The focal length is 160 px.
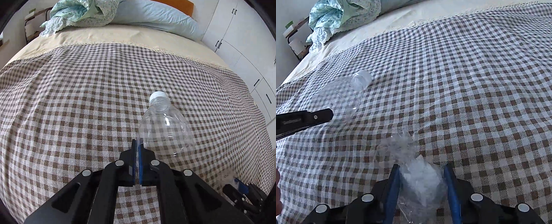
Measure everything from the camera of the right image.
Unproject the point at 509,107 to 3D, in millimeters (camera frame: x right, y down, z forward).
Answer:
(94, -6, 137)

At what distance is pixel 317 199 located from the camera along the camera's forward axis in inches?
5.11

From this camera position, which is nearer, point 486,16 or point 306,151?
point 306,151

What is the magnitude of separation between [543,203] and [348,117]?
0.239m

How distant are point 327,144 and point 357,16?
2.552 ft

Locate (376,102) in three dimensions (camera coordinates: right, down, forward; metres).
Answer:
(-0.051, -0.013, 0.209)

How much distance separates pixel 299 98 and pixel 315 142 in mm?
227

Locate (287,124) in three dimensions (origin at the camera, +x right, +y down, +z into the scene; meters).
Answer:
(-0.120, 0.008, 0.113)

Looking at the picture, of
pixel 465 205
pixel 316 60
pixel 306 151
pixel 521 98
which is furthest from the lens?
pixel 316 60

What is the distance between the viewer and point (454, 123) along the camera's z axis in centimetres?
14.7

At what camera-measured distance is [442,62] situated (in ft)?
0.732

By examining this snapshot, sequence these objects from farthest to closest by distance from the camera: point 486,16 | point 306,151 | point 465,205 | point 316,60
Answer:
point 316,60, point 486,16, point 306,151, point 465,205

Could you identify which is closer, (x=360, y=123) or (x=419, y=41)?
(x=360, y=123)

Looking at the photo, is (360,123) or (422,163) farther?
(360,123)

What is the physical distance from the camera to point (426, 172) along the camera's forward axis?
106 millimetres

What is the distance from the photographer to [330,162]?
6.33 inches

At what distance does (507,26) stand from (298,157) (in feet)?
1.454

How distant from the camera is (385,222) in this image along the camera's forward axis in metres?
0.060

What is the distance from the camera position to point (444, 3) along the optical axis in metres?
0.548

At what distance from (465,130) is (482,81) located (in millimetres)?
72

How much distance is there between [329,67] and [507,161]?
47.5cm

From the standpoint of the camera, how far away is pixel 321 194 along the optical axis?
133 mm

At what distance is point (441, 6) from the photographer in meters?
0.511
